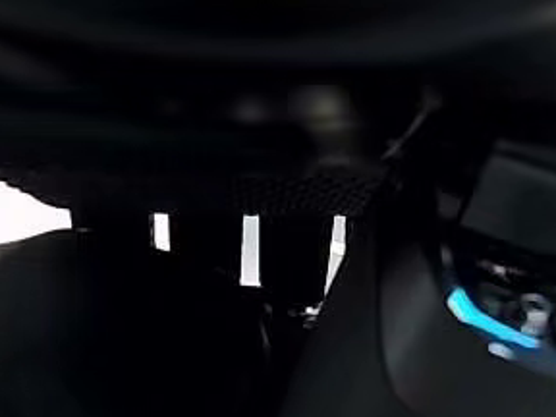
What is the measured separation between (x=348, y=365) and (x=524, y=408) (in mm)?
19

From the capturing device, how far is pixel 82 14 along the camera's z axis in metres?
0.054

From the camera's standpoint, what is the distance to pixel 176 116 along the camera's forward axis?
0.212 ft

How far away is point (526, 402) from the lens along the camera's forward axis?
0.186 feet

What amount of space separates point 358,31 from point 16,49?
32 mm

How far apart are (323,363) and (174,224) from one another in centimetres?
6.0

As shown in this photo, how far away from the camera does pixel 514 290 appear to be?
6.1cm

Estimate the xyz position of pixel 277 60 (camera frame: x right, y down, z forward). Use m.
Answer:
(0.000, -0.013, 0.057)

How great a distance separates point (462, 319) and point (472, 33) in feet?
0.081

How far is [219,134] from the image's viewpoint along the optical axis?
67 millimetres

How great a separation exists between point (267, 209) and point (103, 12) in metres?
0.046

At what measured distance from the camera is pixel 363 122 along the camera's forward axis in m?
0.064

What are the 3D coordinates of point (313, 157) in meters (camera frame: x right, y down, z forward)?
(0.004, -0.006, 0.071)

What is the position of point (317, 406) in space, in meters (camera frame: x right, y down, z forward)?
(0.005, 0.024, 0.068)

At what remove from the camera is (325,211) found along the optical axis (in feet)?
0.292

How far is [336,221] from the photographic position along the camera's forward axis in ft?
0.343

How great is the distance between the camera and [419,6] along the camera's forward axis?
5.3 centimetres

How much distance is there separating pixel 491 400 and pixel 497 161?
0.92 inches
